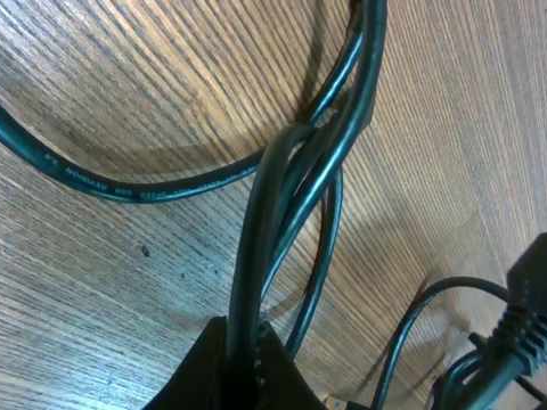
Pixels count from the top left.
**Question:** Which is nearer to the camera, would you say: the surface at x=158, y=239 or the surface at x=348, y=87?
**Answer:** the surface at x=158, y=239

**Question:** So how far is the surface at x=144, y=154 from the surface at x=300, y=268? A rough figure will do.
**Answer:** 8cm

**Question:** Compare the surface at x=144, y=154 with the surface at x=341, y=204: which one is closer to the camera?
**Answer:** the surface at x=144, y=154

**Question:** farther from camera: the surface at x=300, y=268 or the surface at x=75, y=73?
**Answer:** the surface at x=300, y=268

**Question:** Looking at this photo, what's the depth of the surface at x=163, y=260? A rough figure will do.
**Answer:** 12cm

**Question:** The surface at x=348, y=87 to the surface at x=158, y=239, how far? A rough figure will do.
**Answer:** 9cm

